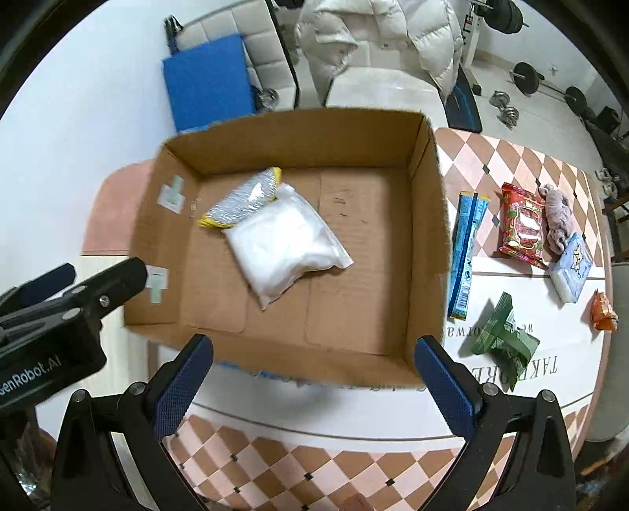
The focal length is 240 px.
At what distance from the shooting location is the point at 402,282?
26.9 centimetres

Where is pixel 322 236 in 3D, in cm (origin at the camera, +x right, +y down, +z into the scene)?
(1.0, -3.3, 25.8)

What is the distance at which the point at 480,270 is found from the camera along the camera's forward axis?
25.9 centimetres

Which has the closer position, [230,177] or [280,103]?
[230,177]

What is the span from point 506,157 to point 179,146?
0.497m

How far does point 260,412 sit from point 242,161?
34.8 centimetres

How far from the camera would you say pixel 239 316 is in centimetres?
30.3

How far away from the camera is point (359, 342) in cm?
26.8

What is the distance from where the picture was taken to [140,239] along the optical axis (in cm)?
25.0

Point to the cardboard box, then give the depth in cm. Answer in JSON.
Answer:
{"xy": [429, 220], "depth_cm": 20.9}

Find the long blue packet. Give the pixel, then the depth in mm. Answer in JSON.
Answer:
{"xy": [466, 256], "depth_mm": 242}

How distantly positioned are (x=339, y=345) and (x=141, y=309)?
256mm

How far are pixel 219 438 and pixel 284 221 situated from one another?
335 mm

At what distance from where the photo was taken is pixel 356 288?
0.916 ft

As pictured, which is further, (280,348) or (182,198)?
(182,198)

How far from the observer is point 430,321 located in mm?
187

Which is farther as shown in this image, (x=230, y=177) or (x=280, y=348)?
(x=230, y=177)

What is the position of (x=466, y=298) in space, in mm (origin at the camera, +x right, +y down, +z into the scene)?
(176, 36, 237)

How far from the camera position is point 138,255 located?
9.88 inches
